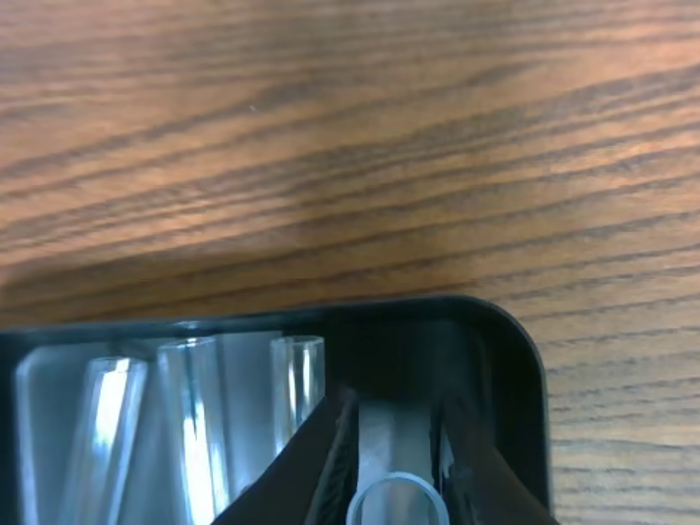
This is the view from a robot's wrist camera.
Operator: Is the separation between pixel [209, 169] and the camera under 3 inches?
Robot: no
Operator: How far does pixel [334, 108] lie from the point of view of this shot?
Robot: Roughly 6.6 inches.
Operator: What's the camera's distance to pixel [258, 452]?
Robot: Around 6.4 inches.
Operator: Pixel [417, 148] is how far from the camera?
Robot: 6.4 inches from the camera.
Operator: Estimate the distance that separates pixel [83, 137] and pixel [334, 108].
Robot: It's about 3.6 inches.
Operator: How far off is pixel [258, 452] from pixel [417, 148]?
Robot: About 4.6 inches apart.
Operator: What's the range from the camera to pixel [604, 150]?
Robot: Estimated at 6.0 inches.
